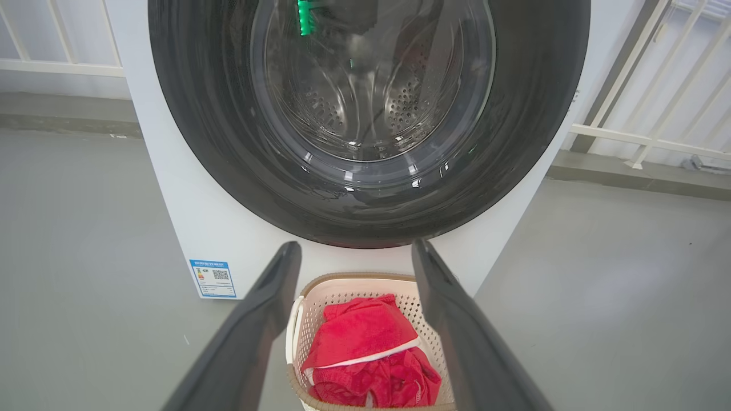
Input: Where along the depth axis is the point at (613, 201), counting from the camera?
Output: 125.3 centimeters
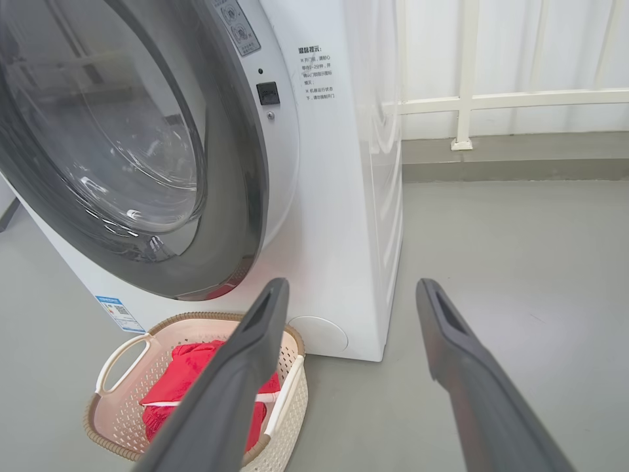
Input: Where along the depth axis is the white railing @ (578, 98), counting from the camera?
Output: 94.7 centimeters
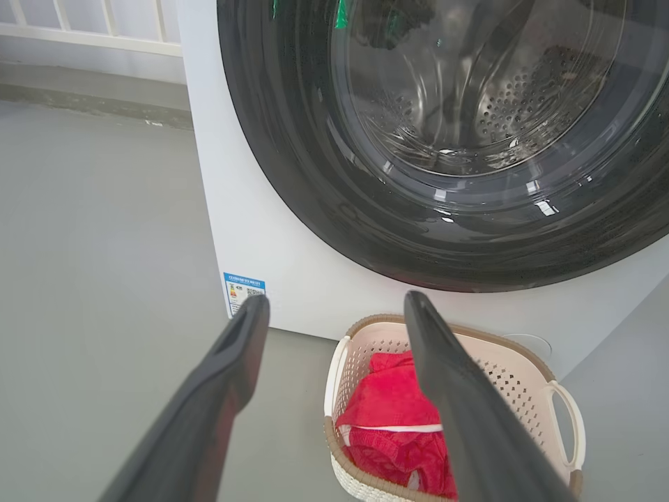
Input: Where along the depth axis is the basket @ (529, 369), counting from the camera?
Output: 47.5 centimeters
